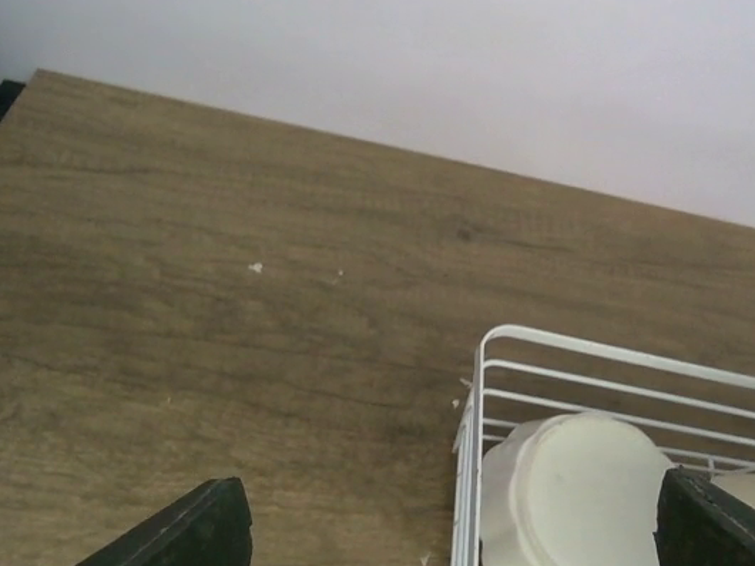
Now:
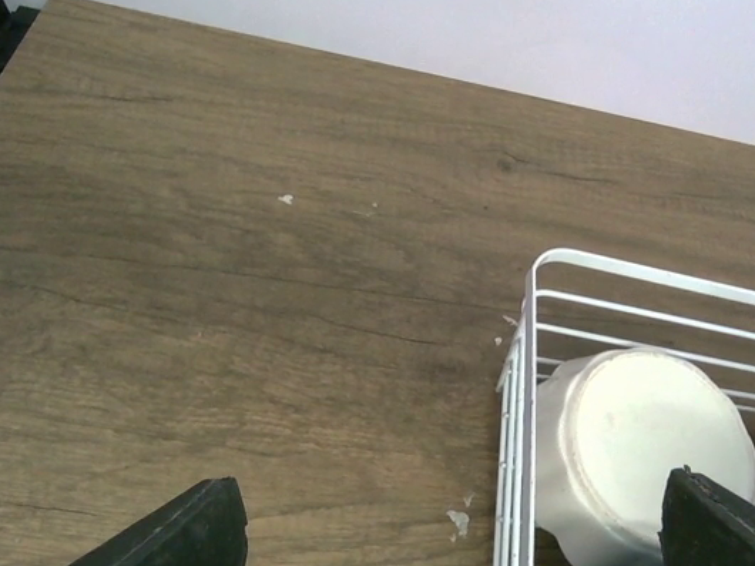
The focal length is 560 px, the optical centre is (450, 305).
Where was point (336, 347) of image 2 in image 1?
[301, 411]
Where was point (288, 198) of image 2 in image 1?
[258, 267]
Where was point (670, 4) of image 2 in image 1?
[613, 94]
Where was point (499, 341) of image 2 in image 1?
[456, 403]
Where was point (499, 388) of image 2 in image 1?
[455, 450]
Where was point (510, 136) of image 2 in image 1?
[470, 206]
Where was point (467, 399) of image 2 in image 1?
[425, 461]
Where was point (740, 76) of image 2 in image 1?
[678, 154]
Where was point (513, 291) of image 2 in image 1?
[470, 355]
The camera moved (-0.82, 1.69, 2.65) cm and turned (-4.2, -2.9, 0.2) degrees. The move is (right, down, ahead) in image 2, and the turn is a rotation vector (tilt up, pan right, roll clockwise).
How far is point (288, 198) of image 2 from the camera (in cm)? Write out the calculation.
Match in image 1: (258, 267)
Lens distortion: small
Corrected for the turn = (258, 267) rotated by (4.2, 2.9, -0.2) degrees = (288, 227)
Parallax in y = 227 - 198 = 29 px
Pixels from centre = 227 - 305 = -78 px
Depth = (focal length · move down - pixels from centre · move ahead) / parallax = (560 · 1.69 - (-78) · 2.65) / 29 = (946.4 - (-206.7)) / 29 = 1153.1 / 29 = 39.8 cm
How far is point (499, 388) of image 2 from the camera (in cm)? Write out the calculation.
Match in image 1: (455, 450)
Lens distortion: small
Corrected for the turn = (455, 450) rotated by (4.2, 2.9, -0.2) degrees = (484, 407)
Parallax in y = 407 - 388 = 19 px
Pixels from centre = 407 - 305 = 102 px
Depth = (focal length · move down - pixels from centre · move ahead) / parallax = (560 · 1.69 - 102 · 2.65) / 19 = (946.4 - 270.3) / 19 = 676.1 / 19 = 35.6 cm
